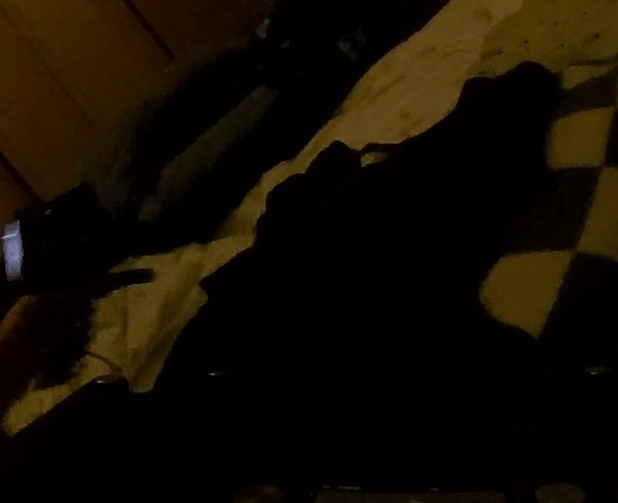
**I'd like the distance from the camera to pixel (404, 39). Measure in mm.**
671

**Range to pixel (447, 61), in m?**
0.523

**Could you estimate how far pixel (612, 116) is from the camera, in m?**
0.202

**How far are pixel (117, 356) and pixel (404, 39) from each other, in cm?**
58.2

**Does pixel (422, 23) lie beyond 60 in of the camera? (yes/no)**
No

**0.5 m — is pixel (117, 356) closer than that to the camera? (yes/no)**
No

